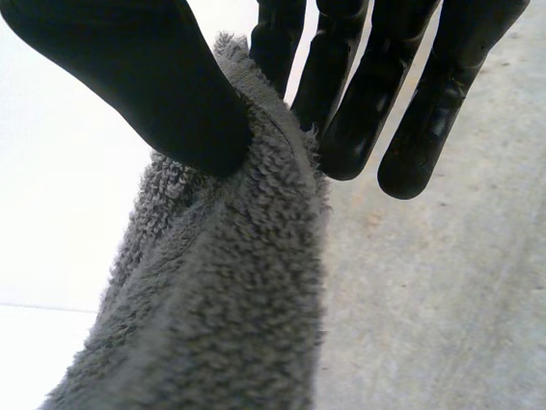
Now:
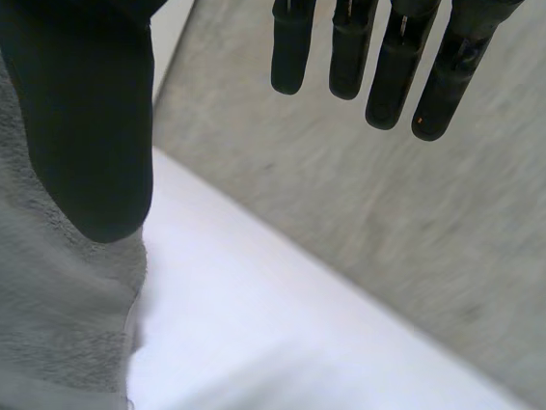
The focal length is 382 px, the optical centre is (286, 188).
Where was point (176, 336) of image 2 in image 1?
out of view
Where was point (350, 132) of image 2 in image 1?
[407, 345]
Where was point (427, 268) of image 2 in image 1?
out of view
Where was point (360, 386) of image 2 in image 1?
out of view
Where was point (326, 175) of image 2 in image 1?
[384, 387]
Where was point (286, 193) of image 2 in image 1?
[342, 401]
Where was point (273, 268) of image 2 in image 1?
out of view
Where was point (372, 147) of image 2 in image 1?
[430, 364]
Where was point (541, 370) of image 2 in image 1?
out of view
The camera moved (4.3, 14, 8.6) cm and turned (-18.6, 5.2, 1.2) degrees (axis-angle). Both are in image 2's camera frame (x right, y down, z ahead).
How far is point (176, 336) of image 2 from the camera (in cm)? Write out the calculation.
In image 1: out of view, so can't triangulate
Depth ~ 32.6 cm
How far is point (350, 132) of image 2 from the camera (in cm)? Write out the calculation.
In image 1: (407, 345)
Lens distortion: small
Corrected for the turn = (407, 345) rotated by (18.6, -5.2, -1.2) degrees = (364, 209)
Shift in y = 209 - 132 = 77 px
Pixels from centre = 209 - 188 = 21 px
Depth = (focal length * move down - pixels from centre * move ahead) / shift = (382 * 14 - 21 * 8.6) / 77 = (5348 - 180.6) / 77 = 5167.4 / 77 = 67.1 cm
